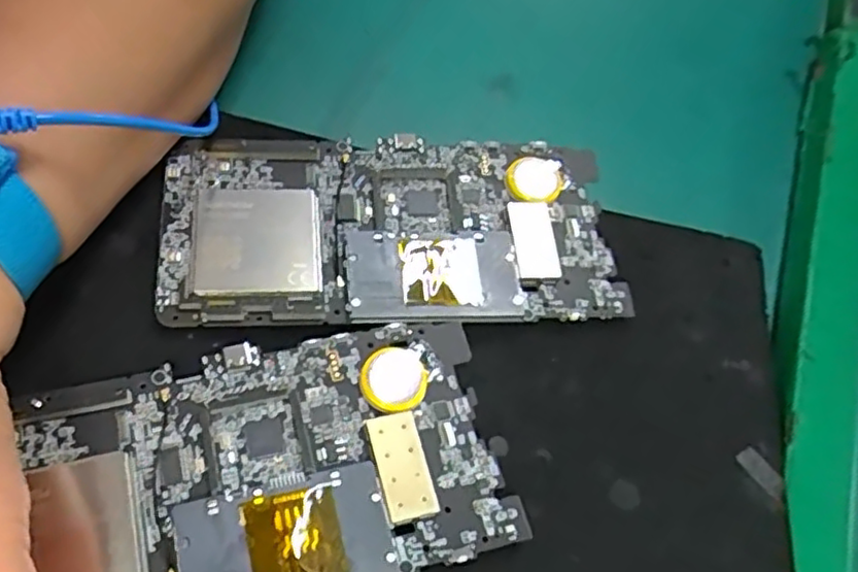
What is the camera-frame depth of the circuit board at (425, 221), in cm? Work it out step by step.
Edges: (159, 233), (598, 227)
Real size across the view: about 15.1 cm
Size in the image = sqrt((598 - 159)^2 + (233 - 227)^2) = 439 px
Focal length: about 690 px
Depth = focal length * real size / size in the image = 690 * 15.1 / 439 = 23.7 cm
